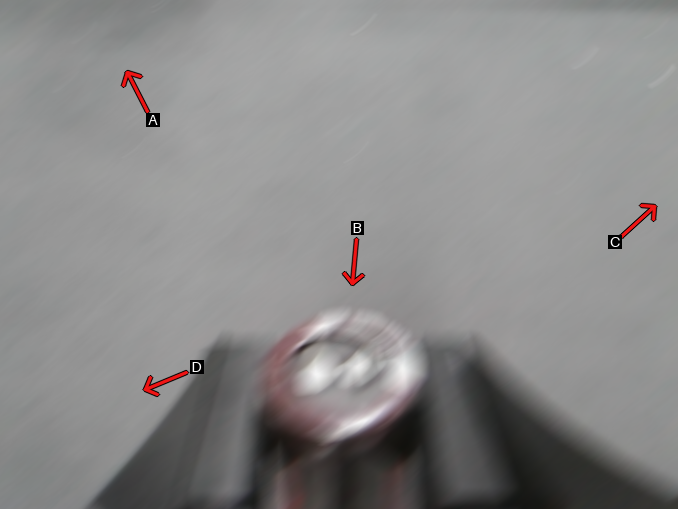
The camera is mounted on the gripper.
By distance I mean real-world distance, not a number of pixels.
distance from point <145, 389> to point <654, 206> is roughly 53 cm
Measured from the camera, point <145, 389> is 44 cm away.
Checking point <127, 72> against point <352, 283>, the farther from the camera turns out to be point <127, 72>.
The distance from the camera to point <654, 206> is 55 cm.
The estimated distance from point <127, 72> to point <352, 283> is 46 cm.
